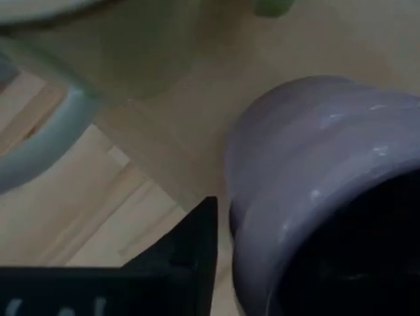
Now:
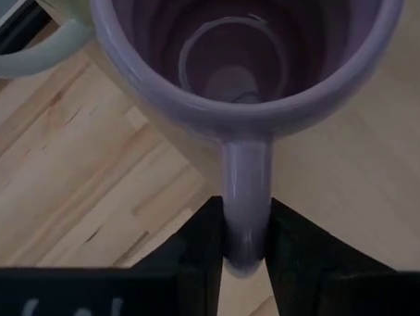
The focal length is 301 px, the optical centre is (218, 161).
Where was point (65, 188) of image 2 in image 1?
[44, 234]
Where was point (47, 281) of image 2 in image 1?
on the gripper
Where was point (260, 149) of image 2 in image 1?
moved
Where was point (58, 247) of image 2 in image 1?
hidden
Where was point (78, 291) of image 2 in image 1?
on the gripper
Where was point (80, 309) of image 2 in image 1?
on the gripper
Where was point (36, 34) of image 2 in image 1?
hidden
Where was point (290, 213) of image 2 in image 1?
on the gripper
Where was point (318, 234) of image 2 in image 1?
on the gripper
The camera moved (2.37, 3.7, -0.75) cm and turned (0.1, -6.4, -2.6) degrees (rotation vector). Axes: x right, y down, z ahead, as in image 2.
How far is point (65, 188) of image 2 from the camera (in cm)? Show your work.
In image 1: (44, 234)
Lens distortion: small
Corrected for the turn = (44, 234) rotated by (-0.1, 6.4, 2.6) degrees = (83, 224)
Disparity in y = 224 − 188 = 36 px
Pixels from centre = 224 − 161 = 63 px
Depth = (focal length × move down − pixels from centre × move ahead) ÷ disparity = (301 × 3.7 − 63 × (-0.75)) ÷ 36 = (1113.7 − (-47.25)) ÷ 36 = 1160.95 ÷ 36 = 32.2 cm
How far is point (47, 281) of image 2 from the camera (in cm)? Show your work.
In image 1: it moves with the camera, so can't triangulate
Depth by eye ≈ 3.4 cm
